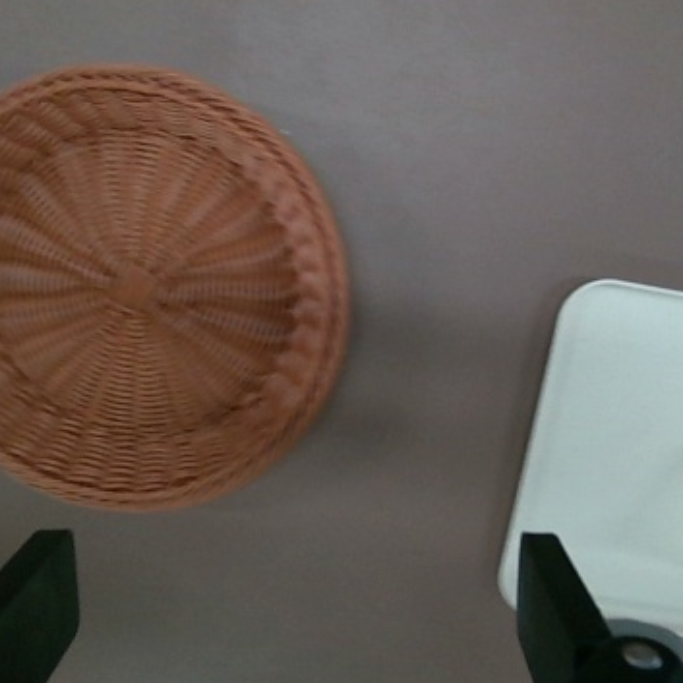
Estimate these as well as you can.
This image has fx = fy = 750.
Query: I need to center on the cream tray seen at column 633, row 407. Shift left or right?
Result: Right
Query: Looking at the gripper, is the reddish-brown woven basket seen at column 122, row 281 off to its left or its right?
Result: Left
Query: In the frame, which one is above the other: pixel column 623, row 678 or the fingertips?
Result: The fingertips
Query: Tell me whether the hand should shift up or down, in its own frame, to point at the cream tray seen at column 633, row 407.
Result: Down
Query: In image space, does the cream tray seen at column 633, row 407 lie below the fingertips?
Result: No
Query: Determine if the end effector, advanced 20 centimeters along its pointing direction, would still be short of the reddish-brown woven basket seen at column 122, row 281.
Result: Yes
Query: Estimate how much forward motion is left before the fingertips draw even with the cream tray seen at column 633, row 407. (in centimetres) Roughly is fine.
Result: 38 centimeters
